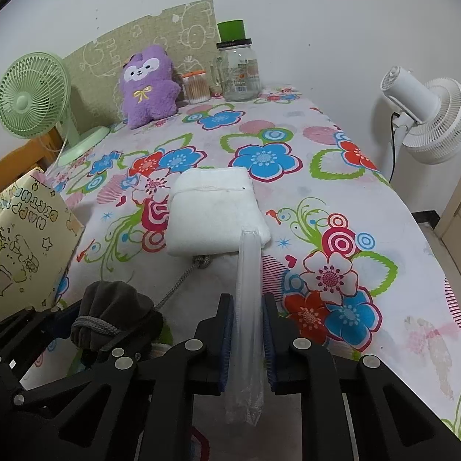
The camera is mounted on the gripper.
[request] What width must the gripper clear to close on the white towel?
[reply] 6.8 cm
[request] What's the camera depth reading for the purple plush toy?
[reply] 37.5 cm
